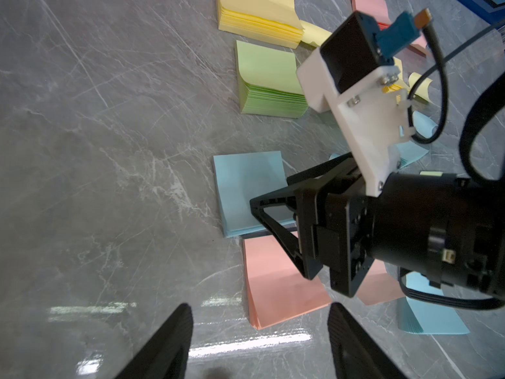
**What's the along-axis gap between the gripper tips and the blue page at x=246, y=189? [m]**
Roughly 0.143 m ahead of the tips.

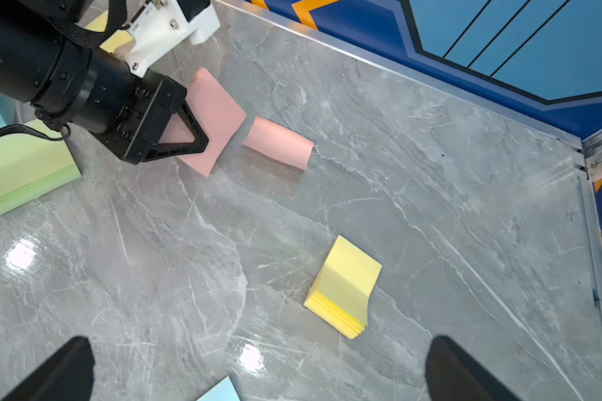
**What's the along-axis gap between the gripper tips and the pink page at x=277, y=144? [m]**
Roughly 0.310 m ahead of the tips.

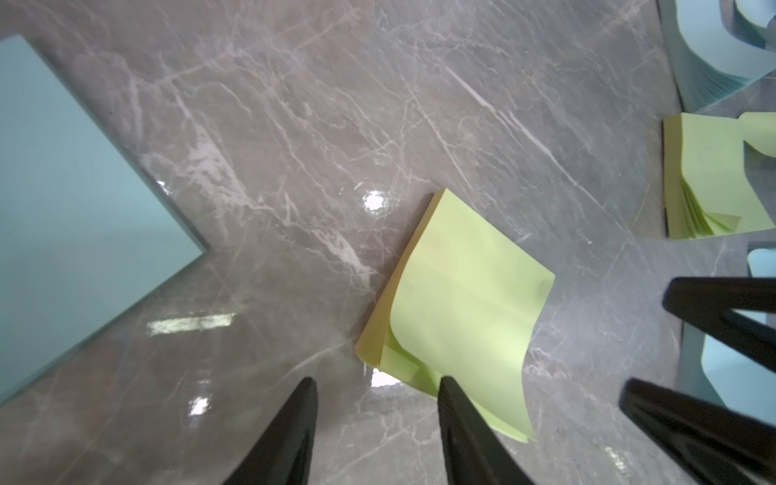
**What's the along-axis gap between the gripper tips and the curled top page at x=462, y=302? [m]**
Roughly 0.034 m ahead of the tips.

